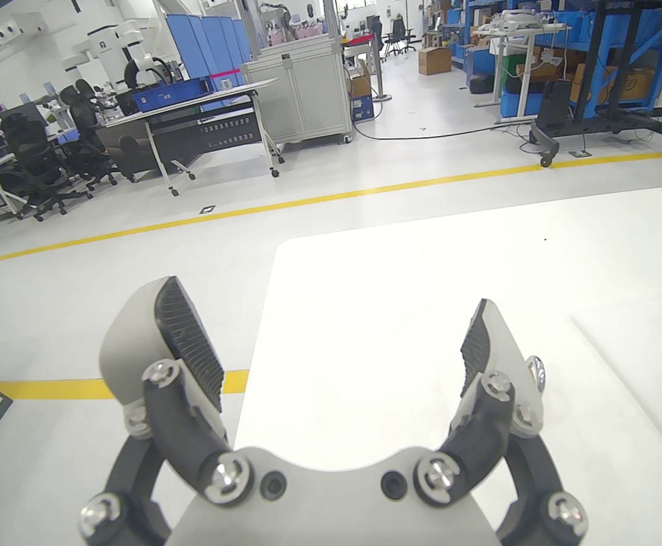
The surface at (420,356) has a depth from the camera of 30.6 centimetres.
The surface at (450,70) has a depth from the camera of 535.9 centimetres.
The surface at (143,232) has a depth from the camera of 241.6 centimetres.
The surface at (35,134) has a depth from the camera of 316.3 centimetres.
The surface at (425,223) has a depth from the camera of 47.7 centimetres.
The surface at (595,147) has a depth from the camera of 201.4 centimetres.
